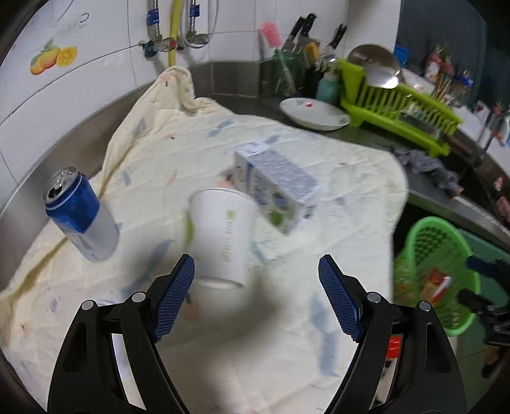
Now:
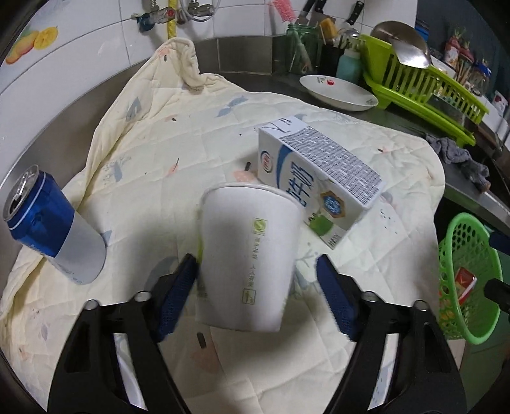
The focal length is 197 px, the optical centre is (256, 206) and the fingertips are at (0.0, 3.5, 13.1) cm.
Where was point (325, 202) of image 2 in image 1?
[275, 200]
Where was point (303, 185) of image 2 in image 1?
[262, 189]
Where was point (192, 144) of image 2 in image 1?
[187, 159]
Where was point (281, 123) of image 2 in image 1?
[250, 146]
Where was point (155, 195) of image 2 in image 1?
[157, 197]
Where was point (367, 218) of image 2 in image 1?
[317, 215]
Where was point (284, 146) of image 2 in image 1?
[249, 163]
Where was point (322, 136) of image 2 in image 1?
[278, 155]
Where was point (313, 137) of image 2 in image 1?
[271, 155]
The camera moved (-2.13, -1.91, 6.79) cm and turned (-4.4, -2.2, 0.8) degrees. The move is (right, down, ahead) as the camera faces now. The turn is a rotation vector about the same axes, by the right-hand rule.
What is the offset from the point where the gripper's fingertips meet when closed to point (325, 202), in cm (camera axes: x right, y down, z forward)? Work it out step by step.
Same point in image 1: (275, 200)
Lens distortion: too large to triangulate
Depth by eye ~ 13.7 cm
Right of the camera ~ 5.0 cm
Down from the camera ~ -0.2 cm
Offset = (right, down, depth) - fingertips = (5.0, -0.2, 13.7) - (0.0, 3.5, 13.1) = (5.0, -3.7, 0.6) cm
If I closed now, would that point be between the fingertips? no
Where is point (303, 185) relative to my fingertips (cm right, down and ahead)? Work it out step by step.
Same point in image 1: (262, 189)
Lens distortion: small
Corrected for the turn = (262, 189) rotated by (4.4, 2.2, -0.8) degrees = (269, 173)
Disparity in x = 269 - 303 = -34 px
Pixels from centre = 269 - 256 = 13 px
Depth = (focal length * move right - pixels from centre * move ahead) / disparity = (197 * (-2.13) - 13 * 6.79) / (-34) = (-419.61 - 88.27) / (-34) = -507.88 / (-34) = 14.9 cm
Right of the camera = (x - centre x) * depth / focal length = (303 - 256) * 14.9 / 197 = 3.6 cm
Down from the camera = (y - centre y) * depth / focal length = (185 - 206) * 14.9 / 197 = -1.6 cm
Offset = (right, down, depth) - fingertips = (3.6, -1.6, 14.9) - (0.0, 3.5, 13.1) = (3.6, -5.1, 1.8) cm
If I closed now, would that point be between the fingertips? no
